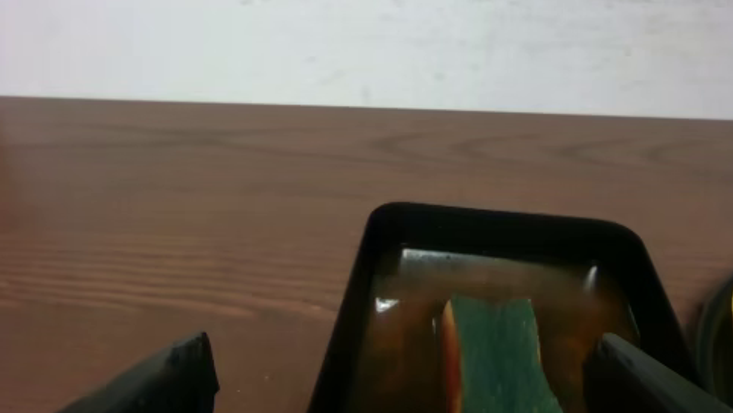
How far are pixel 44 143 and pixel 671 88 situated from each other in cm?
70.2

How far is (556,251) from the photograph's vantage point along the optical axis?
0.347 meters

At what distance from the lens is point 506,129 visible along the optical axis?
553 millimetres

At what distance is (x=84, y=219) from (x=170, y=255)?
0.327 feet

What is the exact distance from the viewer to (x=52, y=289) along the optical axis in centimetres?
35.1

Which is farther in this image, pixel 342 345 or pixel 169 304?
pixel 169 304

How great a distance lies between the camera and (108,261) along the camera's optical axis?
1.228 ft

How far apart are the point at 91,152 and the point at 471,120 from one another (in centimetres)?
41.0

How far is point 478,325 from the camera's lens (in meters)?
0.272

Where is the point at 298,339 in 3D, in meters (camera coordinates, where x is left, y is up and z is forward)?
(0.041, -0.081, 0.309)

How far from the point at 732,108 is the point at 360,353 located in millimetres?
554

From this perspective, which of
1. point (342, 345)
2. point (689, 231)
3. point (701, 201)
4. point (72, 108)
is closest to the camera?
point (342, 345)

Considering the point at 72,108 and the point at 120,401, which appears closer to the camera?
the point at 120,401

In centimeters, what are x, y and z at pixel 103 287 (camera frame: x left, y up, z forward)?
(17.9, -5.5, 35.1)

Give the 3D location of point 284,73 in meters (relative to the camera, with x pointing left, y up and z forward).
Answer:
(0.097, 0.159, 0.592)

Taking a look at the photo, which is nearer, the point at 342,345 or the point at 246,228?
the point at 342,345

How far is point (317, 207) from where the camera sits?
1.410 ft

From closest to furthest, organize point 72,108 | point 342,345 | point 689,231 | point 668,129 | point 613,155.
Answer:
point 342,345
point 689,231
point 613,155
point 668,129
point 72,108

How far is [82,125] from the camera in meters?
0.572

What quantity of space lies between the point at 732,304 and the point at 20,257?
0.494 meters

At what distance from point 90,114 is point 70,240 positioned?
0.868 feet

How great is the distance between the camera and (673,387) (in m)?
0.069

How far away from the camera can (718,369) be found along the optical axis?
26.9 cm
